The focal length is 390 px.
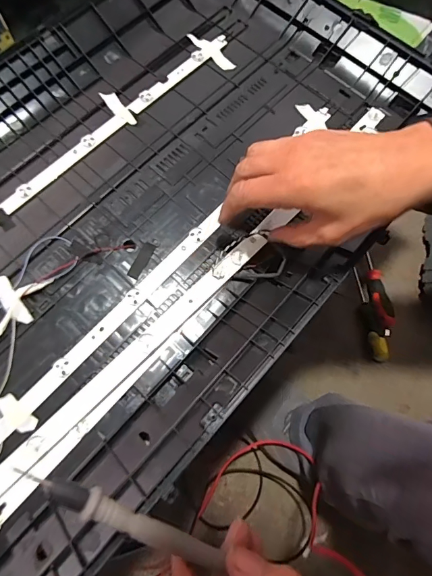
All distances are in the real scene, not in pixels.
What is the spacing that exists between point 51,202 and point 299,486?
510mm

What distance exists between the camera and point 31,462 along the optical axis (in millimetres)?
309

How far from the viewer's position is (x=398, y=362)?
0.686m

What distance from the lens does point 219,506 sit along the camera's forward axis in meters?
0.590

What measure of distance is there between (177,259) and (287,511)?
0.430 metres

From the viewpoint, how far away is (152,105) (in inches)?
16.65

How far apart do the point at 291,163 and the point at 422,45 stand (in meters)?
0.451

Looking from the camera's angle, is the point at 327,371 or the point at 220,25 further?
the point at 327,371

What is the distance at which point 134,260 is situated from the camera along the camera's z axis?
1.228ft

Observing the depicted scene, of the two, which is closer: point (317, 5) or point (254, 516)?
point (317, 5)

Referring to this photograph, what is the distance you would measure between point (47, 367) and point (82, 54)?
1.138 ft

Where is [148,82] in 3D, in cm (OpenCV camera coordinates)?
(-7.9, -24.0, 43.1)

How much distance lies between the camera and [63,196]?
38.6 cm

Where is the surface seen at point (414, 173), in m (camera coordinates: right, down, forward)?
(0.133, -0.080, 0.271)

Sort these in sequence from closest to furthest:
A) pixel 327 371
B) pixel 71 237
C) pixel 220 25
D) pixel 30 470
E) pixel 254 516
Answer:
pixel 30 470 → pixel 71 237 → pixel 220 25 → pixel 254 516 → pixel 327 371

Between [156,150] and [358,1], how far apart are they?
1.357ft

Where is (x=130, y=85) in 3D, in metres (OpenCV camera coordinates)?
(-0.100, -0.236, 0.430)

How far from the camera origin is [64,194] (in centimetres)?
38.6

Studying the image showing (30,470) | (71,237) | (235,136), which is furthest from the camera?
(235,136)

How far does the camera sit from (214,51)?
45.2 cm

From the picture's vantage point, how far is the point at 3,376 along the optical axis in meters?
0.333

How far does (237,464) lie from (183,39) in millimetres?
587
